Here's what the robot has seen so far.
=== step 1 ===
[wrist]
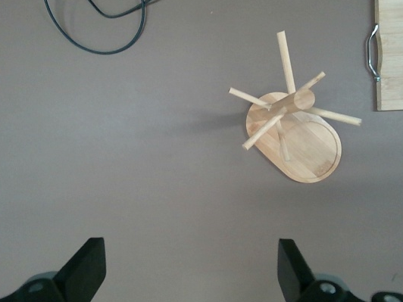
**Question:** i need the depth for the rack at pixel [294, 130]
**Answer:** about 60.5 cm

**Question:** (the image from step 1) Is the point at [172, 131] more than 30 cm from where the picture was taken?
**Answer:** yep

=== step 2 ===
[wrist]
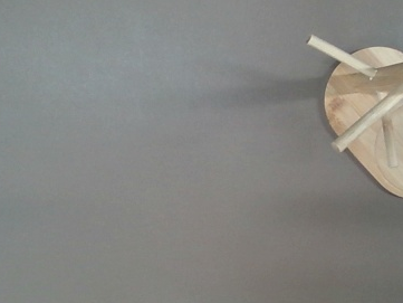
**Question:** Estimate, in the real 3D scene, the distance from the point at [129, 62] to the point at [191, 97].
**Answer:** about 9.2 cm

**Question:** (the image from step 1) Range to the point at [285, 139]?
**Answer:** about 60.8 cm

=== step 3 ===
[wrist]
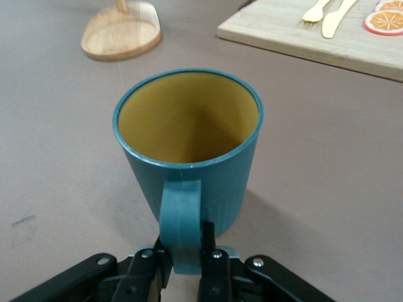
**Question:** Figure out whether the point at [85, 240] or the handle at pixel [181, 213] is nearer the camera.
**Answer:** the handle at pixel [181, 213]

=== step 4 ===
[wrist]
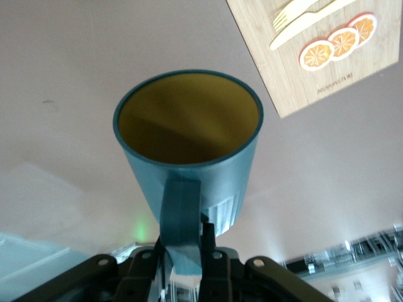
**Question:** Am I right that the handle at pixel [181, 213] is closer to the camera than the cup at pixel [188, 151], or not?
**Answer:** yep

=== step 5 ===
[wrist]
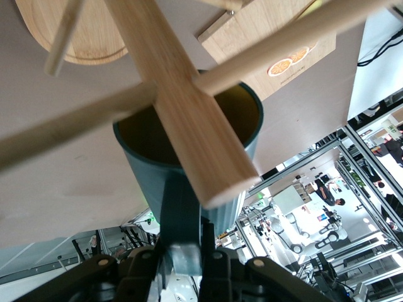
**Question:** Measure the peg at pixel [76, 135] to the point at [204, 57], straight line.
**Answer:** about 40.8 cm

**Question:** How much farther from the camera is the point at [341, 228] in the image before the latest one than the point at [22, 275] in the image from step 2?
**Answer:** 47.1 cm

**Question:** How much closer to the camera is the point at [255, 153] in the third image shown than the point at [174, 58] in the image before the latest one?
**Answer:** 18.1 cm

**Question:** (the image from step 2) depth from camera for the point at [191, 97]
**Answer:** about 57.6 cm

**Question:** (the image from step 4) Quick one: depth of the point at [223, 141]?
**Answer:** about 16.9 cm

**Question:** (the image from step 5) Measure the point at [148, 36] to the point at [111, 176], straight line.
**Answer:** about 64.7 cm

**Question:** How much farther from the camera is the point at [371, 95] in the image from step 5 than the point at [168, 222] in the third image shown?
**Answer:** 111.3 cm

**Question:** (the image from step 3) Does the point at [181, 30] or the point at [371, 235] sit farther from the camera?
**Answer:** the point at [181, 30]

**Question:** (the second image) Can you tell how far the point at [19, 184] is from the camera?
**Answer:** about 62.3 cm

